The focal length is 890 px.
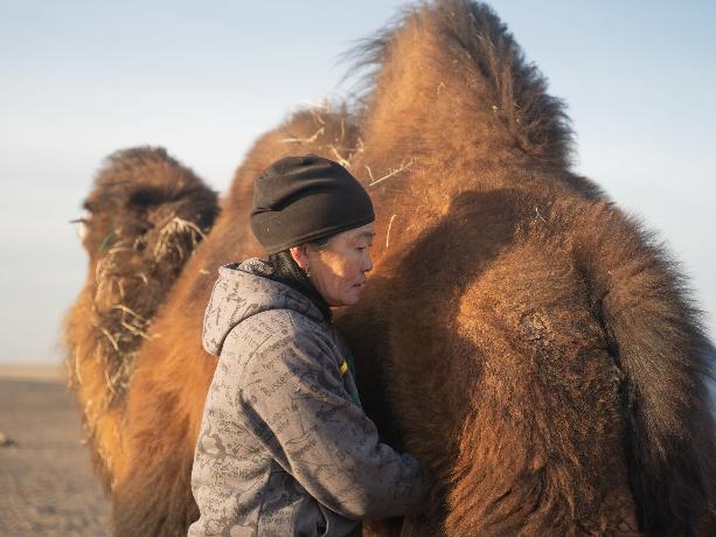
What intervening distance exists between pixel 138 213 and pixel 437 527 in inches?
162

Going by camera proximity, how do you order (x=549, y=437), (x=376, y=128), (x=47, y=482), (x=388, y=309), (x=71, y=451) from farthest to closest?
(x=71, y=451), (x=47, y=482), (x=376, y=128), (x=388, y=309), (x=549, y=437)

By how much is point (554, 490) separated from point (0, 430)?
12817mm

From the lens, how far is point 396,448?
2496 millimetres

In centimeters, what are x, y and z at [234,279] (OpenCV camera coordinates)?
(-36, 3, 264)

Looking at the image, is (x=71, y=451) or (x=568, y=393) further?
(x=71, y=451)

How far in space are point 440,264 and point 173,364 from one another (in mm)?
1612

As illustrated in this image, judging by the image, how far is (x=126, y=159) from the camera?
252 inches

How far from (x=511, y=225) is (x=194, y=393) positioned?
56.9 inches

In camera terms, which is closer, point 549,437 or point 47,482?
point 549,437

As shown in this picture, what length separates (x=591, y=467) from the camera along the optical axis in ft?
7.03

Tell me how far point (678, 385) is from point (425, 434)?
657 mm

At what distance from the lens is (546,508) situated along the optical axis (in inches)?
83.1

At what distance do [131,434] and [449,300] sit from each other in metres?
2.10

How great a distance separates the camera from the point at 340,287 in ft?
8.63

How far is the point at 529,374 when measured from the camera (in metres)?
2.21

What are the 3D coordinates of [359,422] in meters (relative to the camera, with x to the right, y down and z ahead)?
(0.00, 0.41, 2.37)

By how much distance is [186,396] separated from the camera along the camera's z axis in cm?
345

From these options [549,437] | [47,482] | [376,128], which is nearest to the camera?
[549,437]

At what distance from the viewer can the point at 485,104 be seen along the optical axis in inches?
129

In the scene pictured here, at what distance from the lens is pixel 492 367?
2244 mm

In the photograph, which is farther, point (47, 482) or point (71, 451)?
point (71, 451)

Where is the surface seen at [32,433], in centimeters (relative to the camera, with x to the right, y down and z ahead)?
(-488, 247, 1348)
